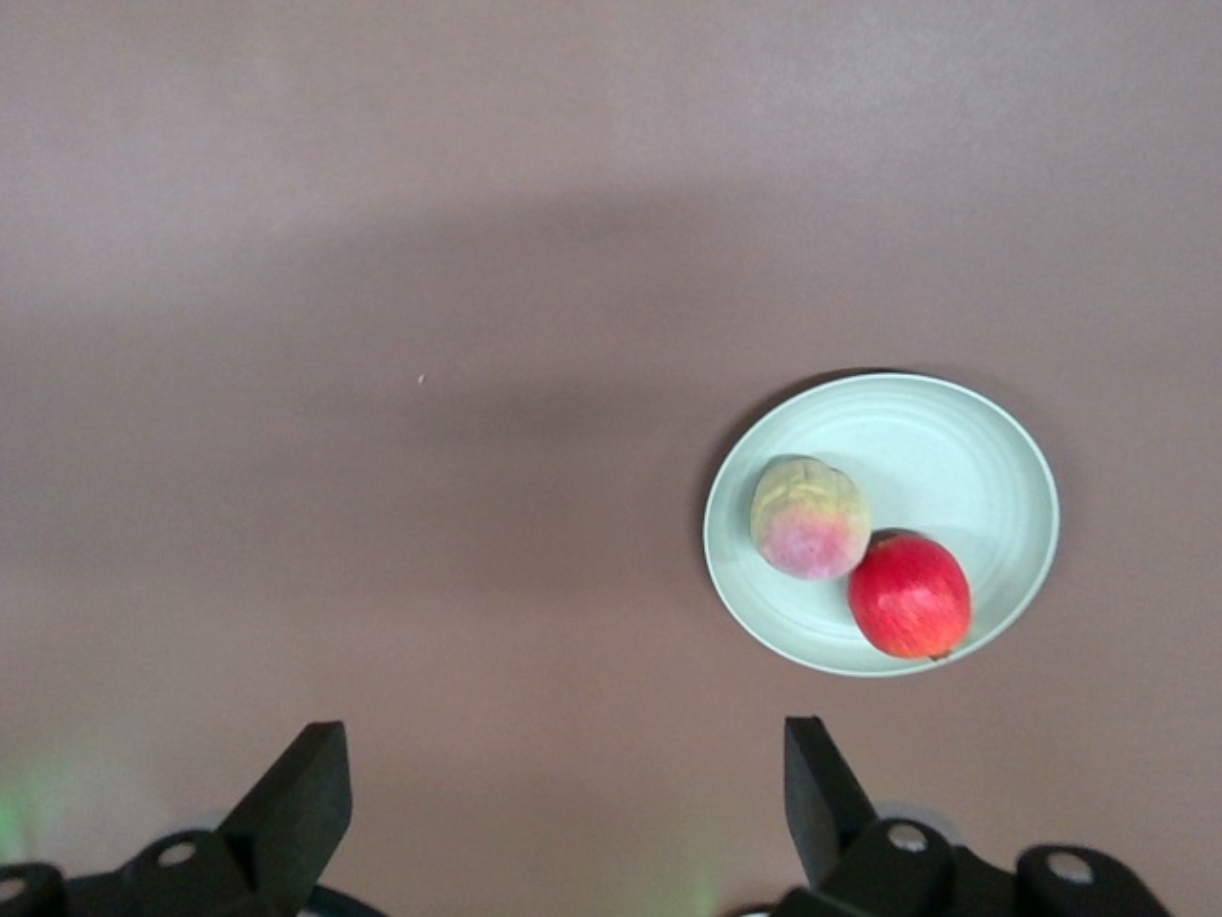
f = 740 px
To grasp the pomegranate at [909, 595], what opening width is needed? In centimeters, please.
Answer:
The physical width of the pomegranate at [909, 595] comes out to 7.4 cm.
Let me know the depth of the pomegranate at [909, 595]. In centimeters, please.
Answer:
The z-distance from the camera to the pomegranate at [909, 595] is 46.0 cm.
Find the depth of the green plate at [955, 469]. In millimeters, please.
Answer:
From where the picture was taken, the green plate at [955, 469] is about 484 mm away.
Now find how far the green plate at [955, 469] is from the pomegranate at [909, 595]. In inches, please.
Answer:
distance from the pomegranate at [909, 595] to the green plate at [955, 469] is roughly 3.6 in
